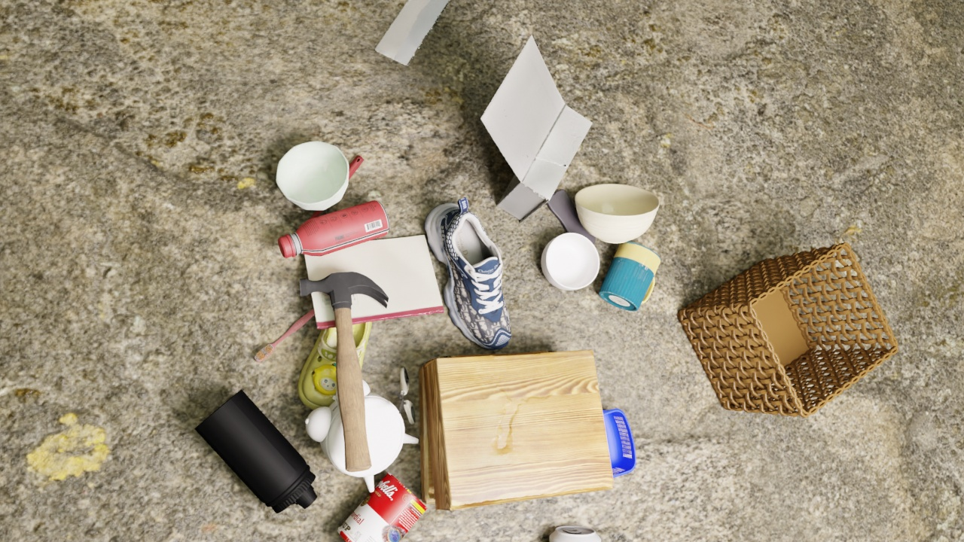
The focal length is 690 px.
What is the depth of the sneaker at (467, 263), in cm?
116.1
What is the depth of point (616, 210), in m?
1.23
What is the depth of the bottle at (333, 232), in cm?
112.5
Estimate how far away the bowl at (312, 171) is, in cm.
112.8
